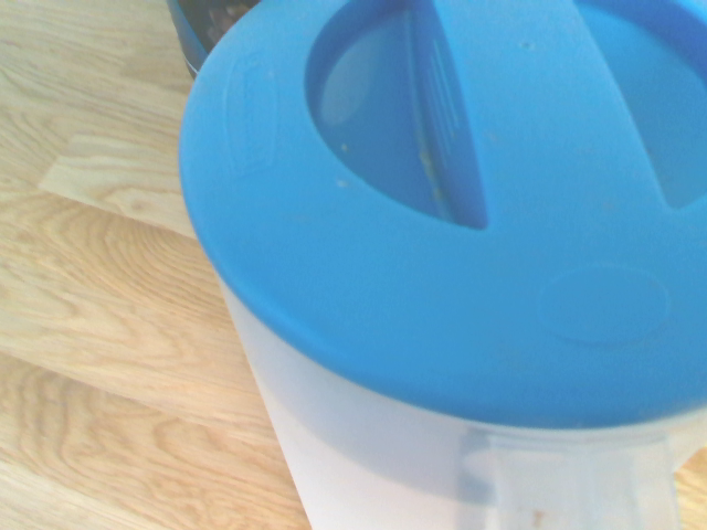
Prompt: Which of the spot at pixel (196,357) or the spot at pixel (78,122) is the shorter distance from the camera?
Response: The spot at pixel (196,357).

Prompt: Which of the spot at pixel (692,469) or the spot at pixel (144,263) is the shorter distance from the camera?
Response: The spot at pixel (692,469).

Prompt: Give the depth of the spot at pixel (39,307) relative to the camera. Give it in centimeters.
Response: 37 centimeters.

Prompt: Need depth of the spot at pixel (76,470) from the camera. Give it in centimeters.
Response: 33 centimeters.

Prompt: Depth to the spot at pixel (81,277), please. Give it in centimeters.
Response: 38 centimeters.

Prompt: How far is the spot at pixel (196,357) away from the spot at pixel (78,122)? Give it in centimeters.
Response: 18 centimeters.

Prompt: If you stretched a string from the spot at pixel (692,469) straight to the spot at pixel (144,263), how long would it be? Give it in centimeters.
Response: 31 centimeters.

